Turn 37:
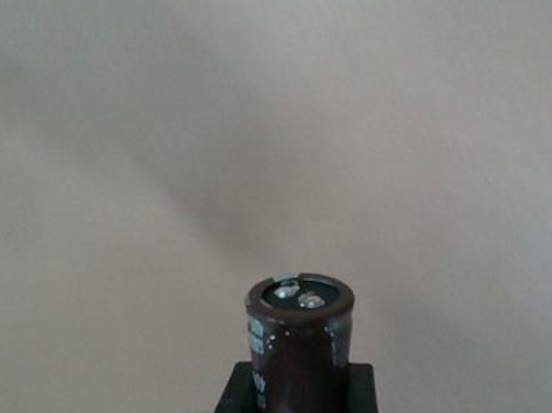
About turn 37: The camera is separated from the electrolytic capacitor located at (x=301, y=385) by 5.4 in.
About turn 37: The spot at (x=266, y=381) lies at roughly 5.5 in from the camera.
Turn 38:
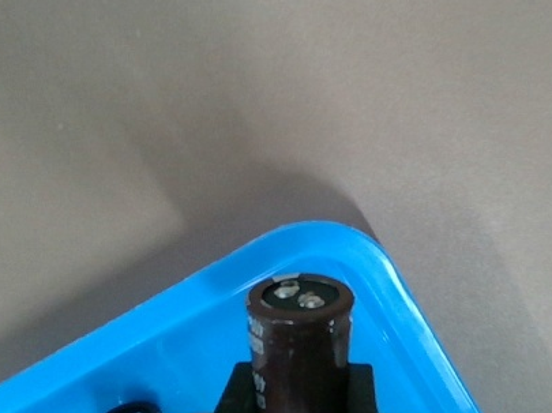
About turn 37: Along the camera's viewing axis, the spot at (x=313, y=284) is 6.1 in out.
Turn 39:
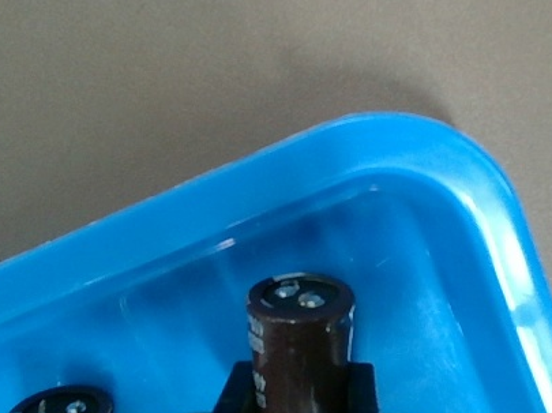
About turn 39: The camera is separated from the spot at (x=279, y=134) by 6.1 in.
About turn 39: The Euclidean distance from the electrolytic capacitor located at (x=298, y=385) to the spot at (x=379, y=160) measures 2.4 in.
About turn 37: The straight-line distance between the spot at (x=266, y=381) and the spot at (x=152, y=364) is 6.5 in.
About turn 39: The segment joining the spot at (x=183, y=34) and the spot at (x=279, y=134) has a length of 1.5 in.
